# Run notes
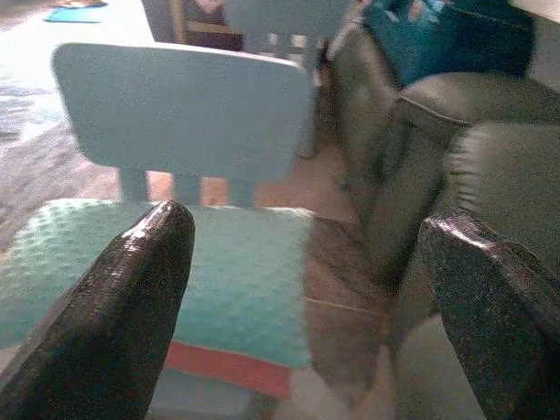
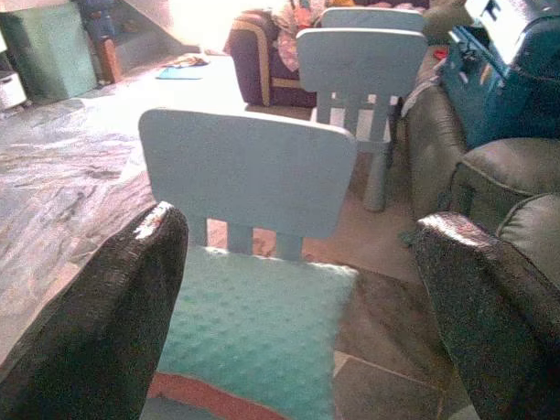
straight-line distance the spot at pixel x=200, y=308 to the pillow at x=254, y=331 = 0.083m.
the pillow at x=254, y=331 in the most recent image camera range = 0.490m.
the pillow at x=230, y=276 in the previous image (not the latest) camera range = 0.470m.
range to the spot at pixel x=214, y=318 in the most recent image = 0.503m.
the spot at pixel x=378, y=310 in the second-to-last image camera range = 0.985m.
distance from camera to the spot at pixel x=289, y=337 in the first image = 0.464m.
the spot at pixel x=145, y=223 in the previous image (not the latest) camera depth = 0.082m.
